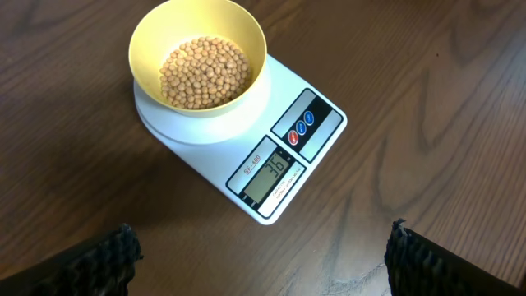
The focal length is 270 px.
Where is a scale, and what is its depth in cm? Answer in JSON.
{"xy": [256, 148], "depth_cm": 27.5}
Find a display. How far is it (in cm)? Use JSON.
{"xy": [273, 169], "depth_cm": 27.3}
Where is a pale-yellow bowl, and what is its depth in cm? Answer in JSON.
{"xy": [183, 20], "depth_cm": 26.3}
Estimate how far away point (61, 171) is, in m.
0.28
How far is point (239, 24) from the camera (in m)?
0.26
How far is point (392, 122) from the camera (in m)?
0.32
